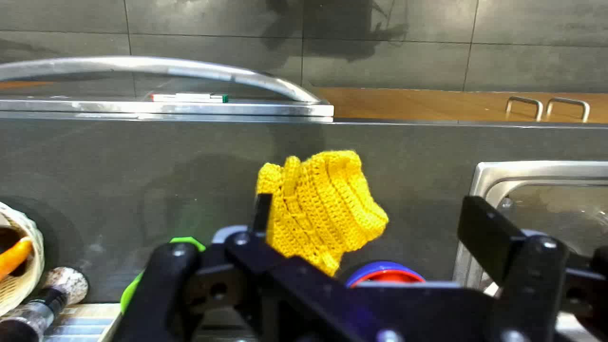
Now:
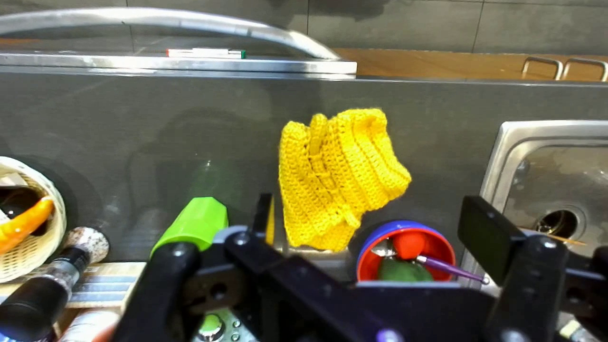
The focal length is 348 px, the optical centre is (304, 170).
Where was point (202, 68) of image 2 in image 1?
[184, 112]
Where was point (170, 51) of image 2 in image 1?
[154, 96]
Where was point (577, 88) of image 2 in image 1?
[550, 130]
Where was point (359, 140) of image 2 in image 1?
[335, 181]
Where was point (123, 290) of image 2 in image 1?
[98, 334]
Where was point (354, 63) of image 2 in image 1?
[331, 107]
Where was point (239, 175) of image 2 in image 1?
[219, 216]
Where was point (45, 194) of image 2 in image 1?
[25, 234]
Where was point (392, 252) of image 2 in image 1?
hidden
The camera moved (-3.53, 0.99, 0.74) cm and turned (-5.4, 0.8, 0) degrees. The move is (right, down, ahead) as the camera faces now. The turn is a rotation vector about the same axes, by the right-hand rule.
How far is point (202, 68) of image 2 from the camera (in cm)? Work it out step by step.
Match in image 1: (184, 112)
Lens distortion: small
With the camera's turn undone = (184, 112) rotated by (5.4, -0.8, 0) degrees = (176, 77)
Parallax in x = 176 − 202 = -26 px
Pixels from centre = 176 − 304 = -128 px
Depth = (focal length × move right − pixels from centre × move ahead) / parallax = (348 × (-3.53) − (-128) × 0.74) / (-26) = (-1228.44 − (-94.72)) / (-26) = -1133.72 / (-26) = 43.6 cm
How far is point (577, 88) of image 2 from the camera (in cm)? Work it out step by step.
Match in image 1: (550, 130)
Lens distortion: small
With the camera's turn undone = (550, 130) rotated by (5.4, -0.8, 0) degrees = (546, 97)
Parallax in x = 546 − 577 = -31 px
Pixels from centre = 546 − 304 = 242 px
Depth = (focal length × move right − pixels from centre × move ahead) / parallax = (348 × (-3.53) − 242 × 0.74) / (-31) = (-1228.44 − 179.08) / (-31) = -1407.52 / (-31) = 45.4 cm
